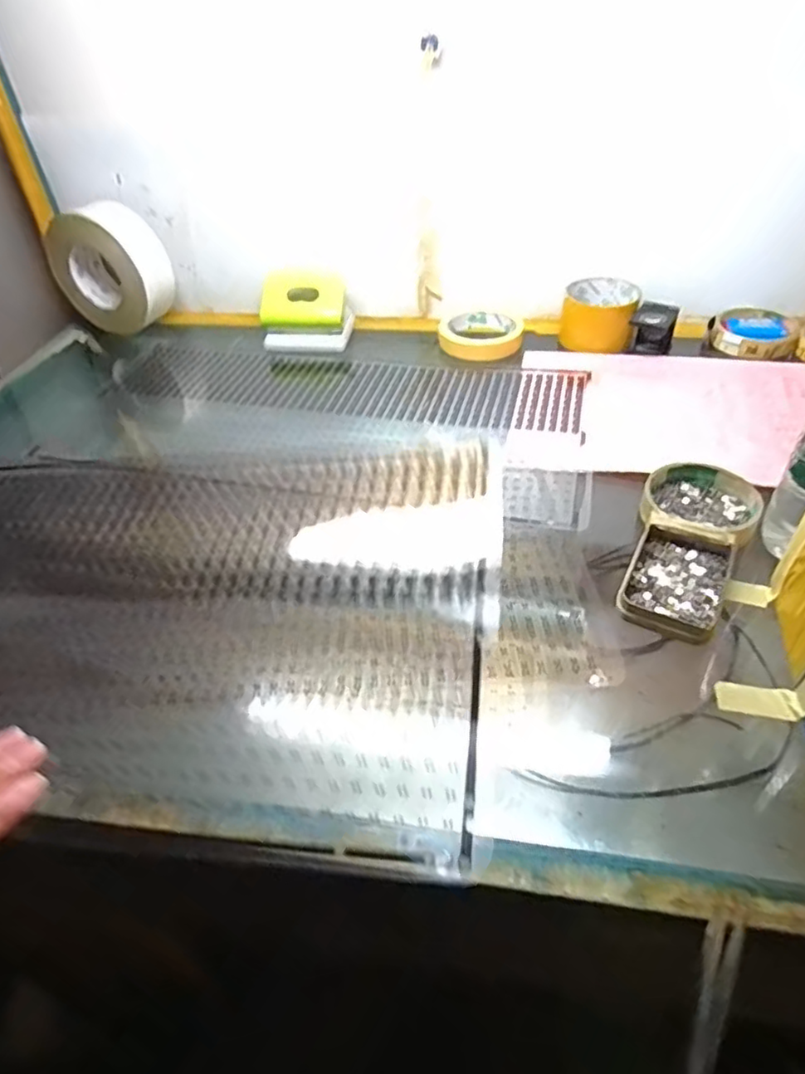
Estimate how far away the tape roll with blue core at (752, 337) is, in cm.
66.3
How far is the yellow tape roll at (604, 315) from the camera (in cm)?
67.8
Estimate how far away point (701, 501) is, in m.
0.458
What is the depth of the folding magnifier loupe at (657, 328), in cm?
65.1
